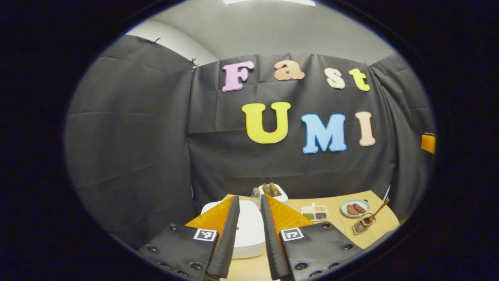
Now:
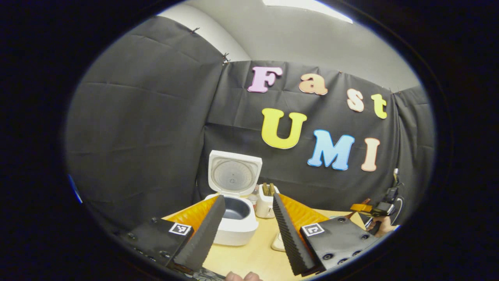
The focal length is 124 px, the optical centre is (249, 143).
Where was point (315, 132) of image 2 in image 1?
[303, 117]
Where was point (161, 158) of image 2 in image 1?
[151, 180]
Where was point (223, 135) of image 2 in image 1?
[208, 142]
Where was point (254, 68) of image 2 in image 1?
[224, 67]
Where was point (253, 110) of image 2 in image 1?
[232, 110]
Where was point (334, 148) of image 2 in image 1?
[326, 130]
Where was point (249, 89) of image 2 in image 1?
[224, 89]
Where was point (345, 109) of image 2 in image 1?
[326, 88]
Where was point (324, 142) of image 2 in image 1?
[315, 126]
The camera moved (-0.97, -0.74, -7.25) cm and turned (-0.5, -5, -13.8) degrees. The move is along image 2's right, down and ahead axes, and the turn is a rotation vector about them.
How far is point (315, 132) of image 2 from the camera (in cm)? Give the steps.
Same point in image 1: (303, 117)
Lens distortion: too large to triangulate
Depth by eye ≈ 87.3 cm
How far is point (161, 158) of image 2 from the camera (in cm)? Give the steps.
Same point in image 1: (151, 180)
Lens distortion: too large to triangulate
Depth by eye ≈ 76.2 cm
